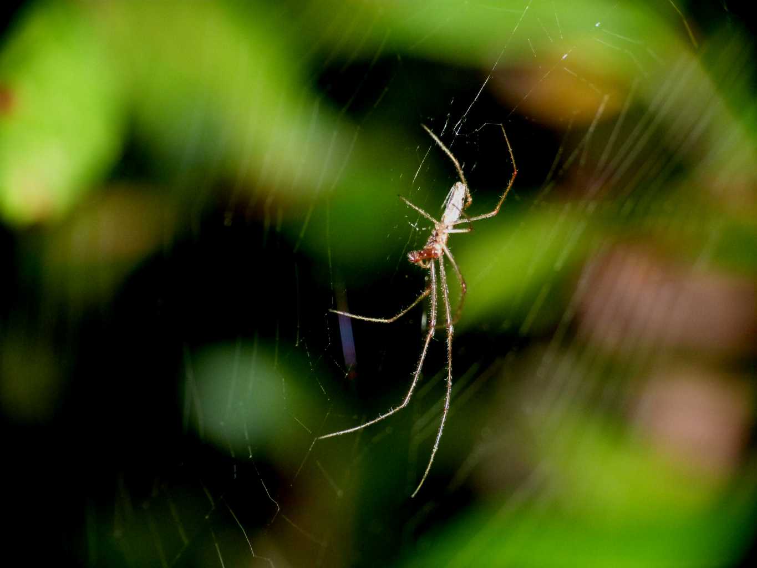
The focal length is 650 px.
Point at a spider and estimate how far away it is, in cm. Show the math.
Pixel: (428, 263)
Endpoints: (413, 493), (501, 127)
Apparent span = sqrt((501 - 413)^2 + (493 - 127)^2) = 376 px
Real span ≈ 3.2 cm
Distance = focal length * real span / apparent span = 650 * 3.2 / 376 = 5.5 cm
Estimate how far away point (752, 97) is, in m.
0.052
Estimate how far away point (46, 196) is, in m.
0.041
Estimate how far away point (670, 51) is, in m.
0.052
